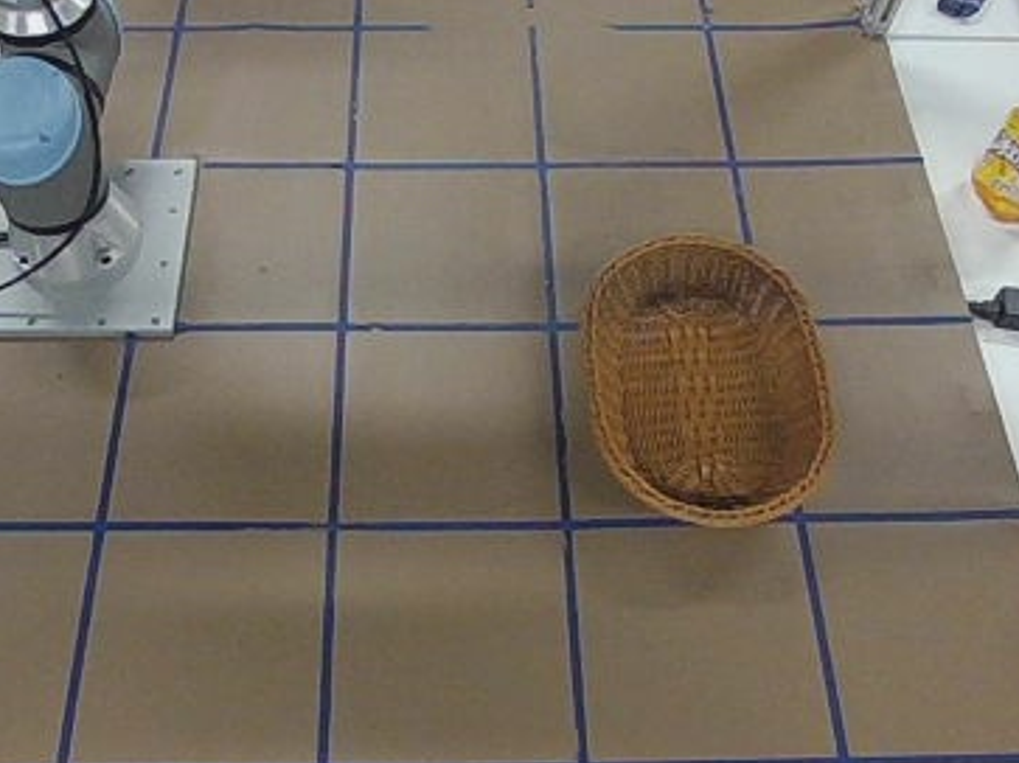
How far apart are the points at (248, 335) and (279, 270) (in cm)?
9.5
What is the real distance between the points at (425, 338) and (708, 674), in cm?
46.9
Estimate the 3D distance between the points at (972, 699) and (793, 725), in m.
0.18
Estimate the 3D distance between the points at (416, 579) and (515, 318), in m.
0.33
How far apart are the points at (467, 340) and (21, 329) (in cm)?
51.0
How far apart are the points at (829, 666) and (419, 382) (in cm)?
50.5
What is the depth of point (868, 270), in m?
1.21
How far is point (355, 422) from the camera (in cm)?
111.9
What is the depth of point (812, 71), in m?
1.38
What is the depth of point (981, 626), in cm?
100.4
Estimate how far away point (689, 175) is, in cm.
129.0
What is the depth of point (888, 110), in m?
1.34
